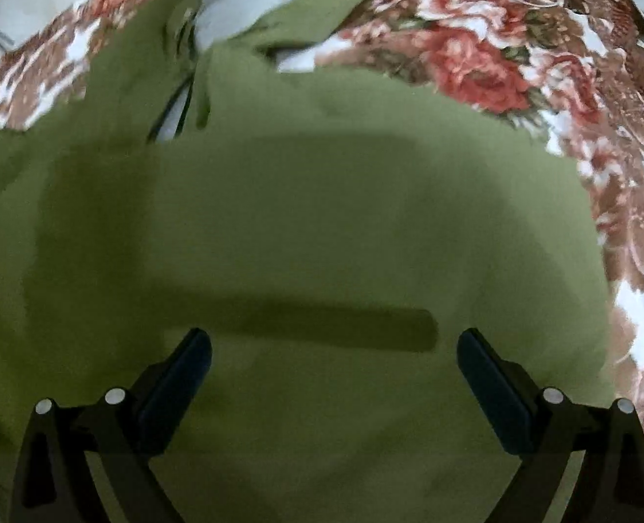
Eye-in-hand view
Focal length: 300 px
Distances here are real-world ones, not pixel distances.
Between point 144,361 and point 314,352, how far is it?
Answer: 8.5 centimeters
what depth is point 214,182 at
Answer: 14.7 centimeters
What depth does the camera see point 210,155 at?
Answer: 15.3 centimeters
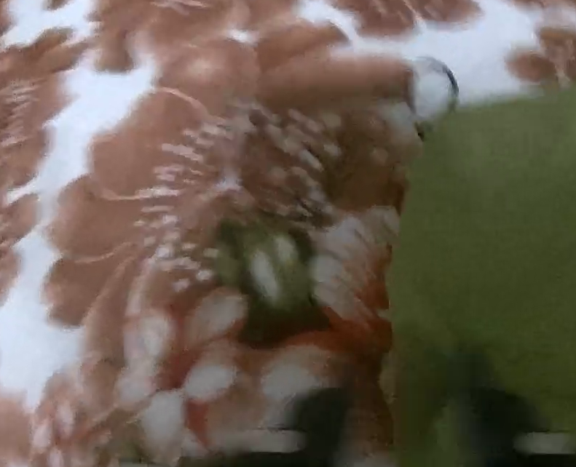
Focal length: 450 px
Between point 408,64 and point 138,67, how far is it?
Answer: 17.2 centimeters
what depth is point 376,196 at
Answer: 18.6 centimeters
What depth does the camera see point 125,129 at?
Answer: 25.0 centimeters
